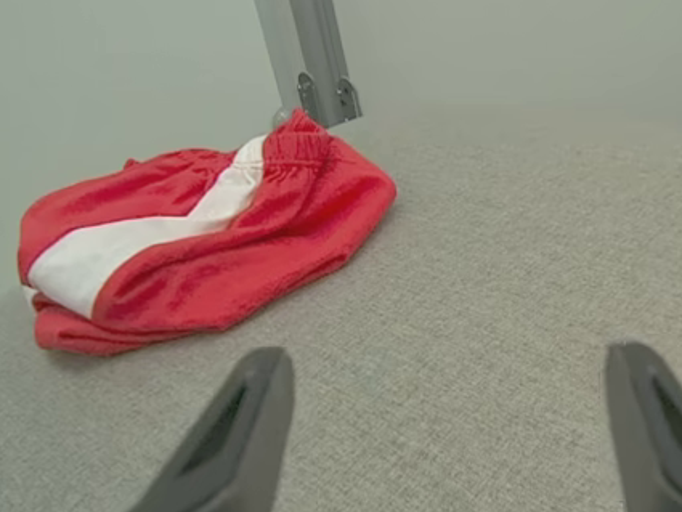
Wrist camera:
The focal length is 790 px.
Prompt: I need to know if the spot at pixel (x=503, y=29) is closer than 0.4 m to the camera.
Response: nope

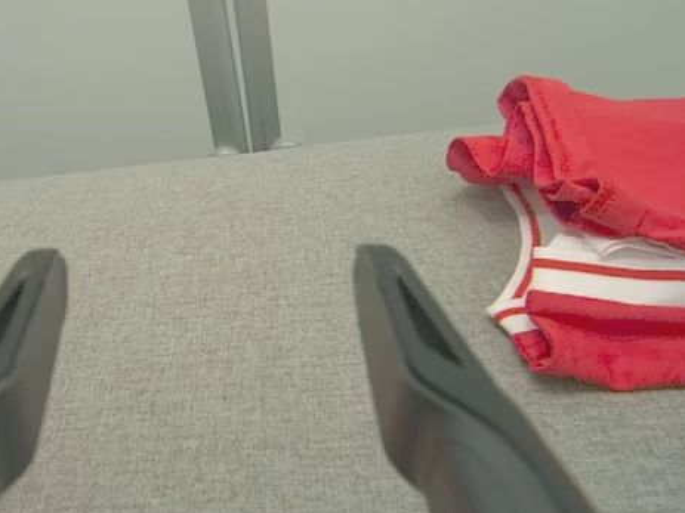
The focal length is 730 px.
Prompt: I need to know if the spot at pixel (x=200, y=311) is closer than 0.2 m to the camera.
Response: nope

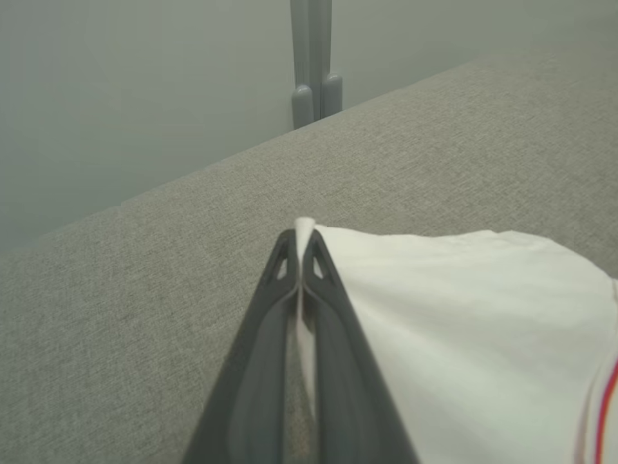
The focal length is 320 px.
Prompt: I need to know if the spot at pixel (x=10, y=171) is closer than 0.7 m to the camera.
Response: yep

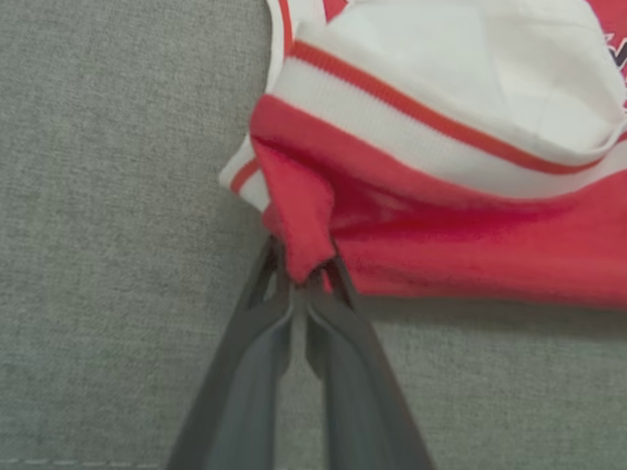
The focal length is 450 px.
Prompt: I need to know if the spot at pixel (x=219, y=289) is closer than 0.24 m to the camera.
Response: yep

